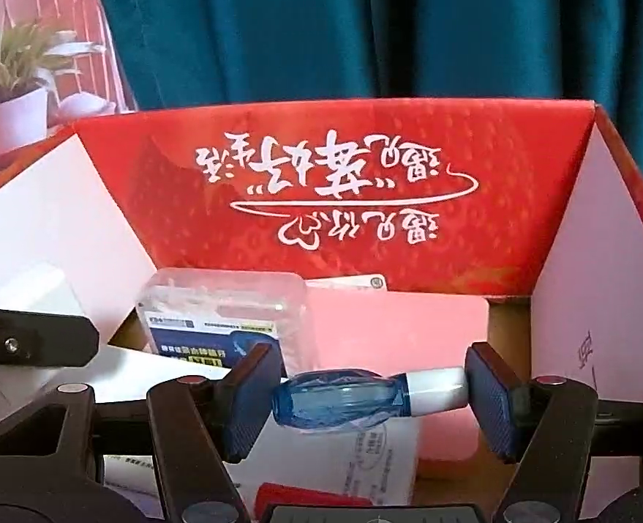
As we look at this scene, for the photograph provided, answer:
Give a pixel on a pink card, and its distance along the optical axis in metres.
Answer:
[399,330], 0.273 metres

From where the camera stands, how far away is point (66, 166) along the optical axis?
0.296m

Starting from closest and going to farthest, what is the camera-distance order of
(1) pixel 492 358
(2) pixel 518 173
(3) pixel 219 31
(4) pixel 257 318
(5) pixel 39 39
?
(1) pixel 492 358 → (4) pixel 257 318 → (2) pixel 518 173 → (3) pixel 219 31 → (5) pixel 39 39

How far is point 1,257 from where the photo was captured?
245mm

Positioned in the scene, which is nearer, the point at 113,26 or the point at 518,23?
the point at 518,23

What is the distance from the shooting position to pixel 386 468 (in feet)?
0.585

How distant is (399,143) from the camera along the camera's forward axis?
25.5 centimetres

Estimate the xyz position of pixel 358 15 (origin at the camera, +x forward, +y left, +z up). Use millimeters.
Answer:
(371, -25, 178)

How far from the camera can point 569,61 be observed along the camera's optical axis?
36.2cm

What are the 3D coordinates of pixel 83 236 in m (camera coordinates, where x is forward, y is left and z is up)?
(0.297, 0.138, 0.012)

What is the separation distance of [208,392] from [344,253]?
20.1 cm

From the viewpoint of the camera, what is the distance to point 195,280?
9.40 inches

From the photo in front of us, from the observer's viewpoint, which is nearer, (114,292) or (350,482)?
(350,482)

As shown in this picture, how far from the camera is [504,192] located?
253 millimetres

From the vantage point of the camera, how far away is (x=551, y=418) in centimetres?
7.9

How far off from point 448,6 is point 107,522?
37.4cm

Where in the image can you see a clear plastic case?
(223, 312)

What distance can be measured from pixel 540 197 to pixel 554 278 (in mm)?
40

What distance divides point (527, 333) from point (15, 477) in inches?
9.74
